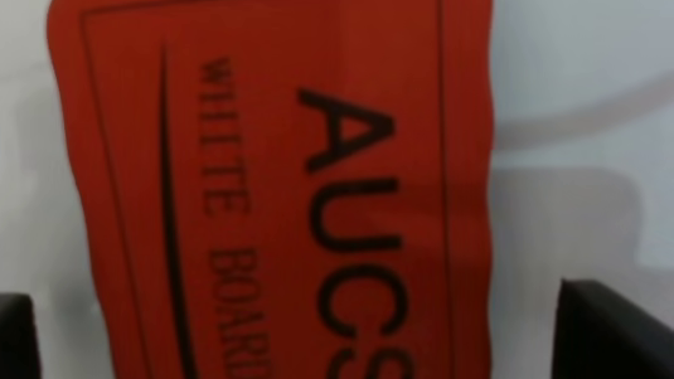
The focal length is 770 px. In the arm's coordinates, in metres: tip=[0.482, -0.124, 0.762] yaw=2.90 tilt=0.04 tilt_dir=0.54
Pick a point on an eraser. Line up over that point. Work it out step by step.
Eraser: at (271, 169)
Going straight down, the gripper lands at: (289, 322)
Error right in the image ≈ -0.004 m
Error up in the image ≈ 0.028 m
Image right, in the arm's axes = (cos(yaw), sin(yaw)) = (cos(2.90), sin(2.90)) = (-0.971, 0.239)
Image up, in the arm's axes = (-sin(yaw), cos(yaw)) = (-0.239, -0.971)
Move = error right × image right + error up × image up = -0.004 × (-0.971, 0.239) + 0.028 × (-0.239, -0.971) = (-0.003, -0.028) m
Target = tip + move = (0.482, -0.124) + (-0.003, -0.028) = (0.479, -0.152) m
Length of the move = √((-0.003)² + (-0.028)²) = 0.028 m
Lined up before the move (within 0.02 m)? 0.028 ≥ 0.02, so no
